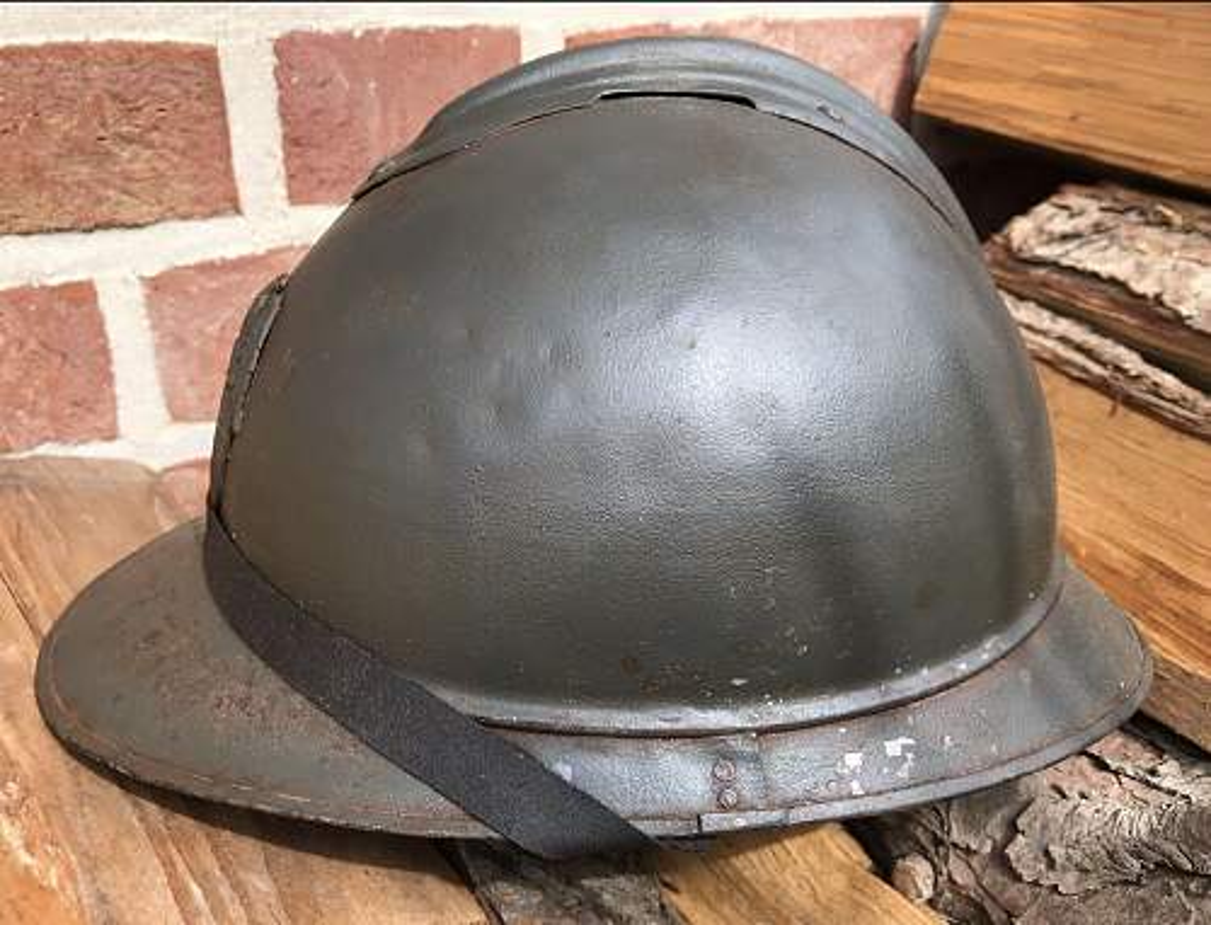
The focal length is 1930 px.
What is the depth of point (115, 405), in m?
0.617
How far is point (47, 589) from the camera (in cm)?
55.5
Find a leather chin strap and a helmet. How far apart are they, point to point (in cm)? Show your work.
Leather chin strap: pixel (412, 717), depth ≈ 46.3 cm
Helmet: pixel (618, 485), depth ≈ 45.2 cm
Difference in the image plane ≈ 7.5 cm
Depth difference = 46.3 - 45.2 = 1.1 cm
Distance = √(difference in the image plane² + depth difference²) = √(7.5² + 1.1²) = 7.6 cm
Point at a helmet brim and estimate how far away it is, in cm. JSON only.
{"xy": [299, 763], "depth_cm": 46.8}
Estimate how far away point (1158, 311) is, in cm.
59.7
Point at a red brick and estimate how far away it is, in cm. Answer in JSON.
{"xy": [817, 44], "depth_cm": 71.7}
